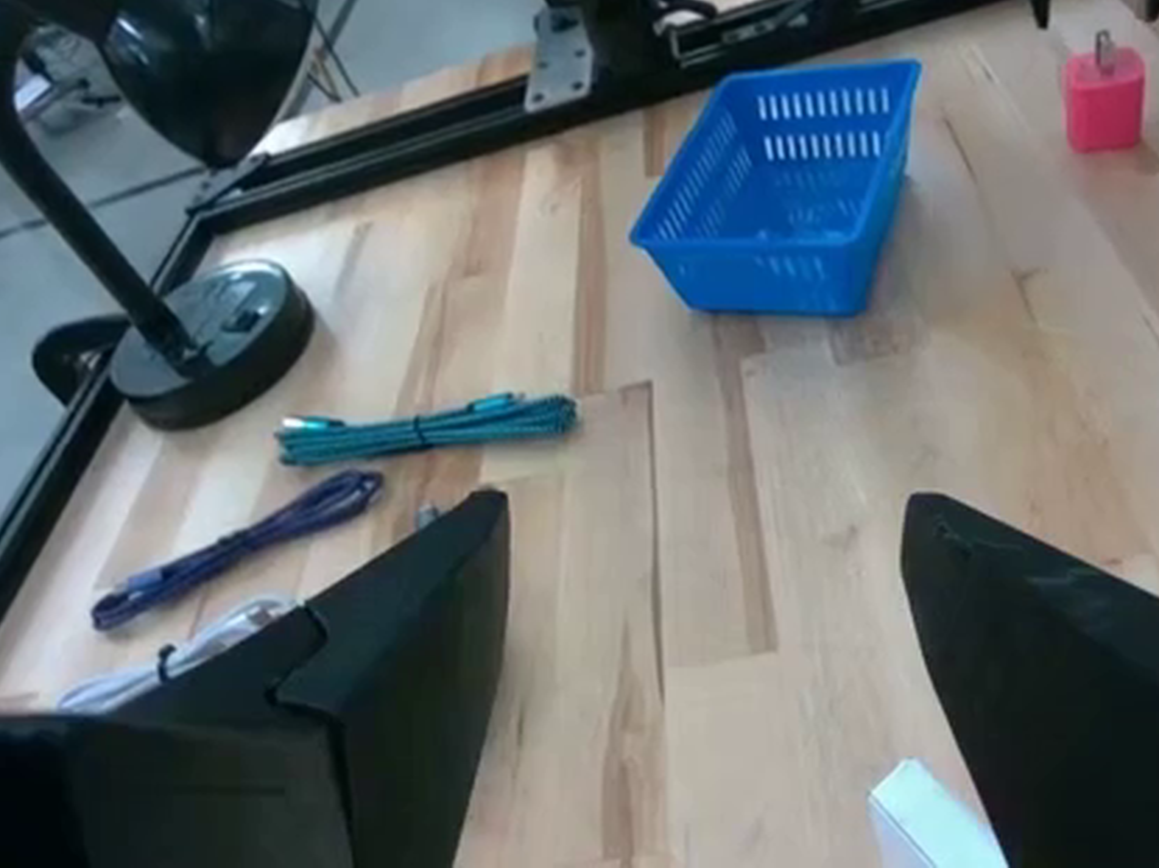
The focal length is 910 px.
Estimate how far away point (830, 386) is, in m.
0.400
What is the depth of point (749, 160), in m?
0.526
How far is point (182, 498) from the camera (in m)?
0.489
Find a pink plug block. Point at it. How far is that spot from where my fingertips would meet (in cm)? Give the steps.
Where the fingertips would meet: at (711, 532), depth: about 11.0 cm
Pink plug block: at (1098, 96), depth: about 43.7 cm
Ahead = object depth - fingertip depth = 43.7 - 11.0 = 32.7 cm
Right of the fingertips: about 21.9 cm
Down from the fingertips: about -15.4 cm
Distance = sqrt(ahead^2 + right^2 + down^2) = sqrt(32.7^2 + 21.9^2 + (-15.4)^2) = 42.3 cm
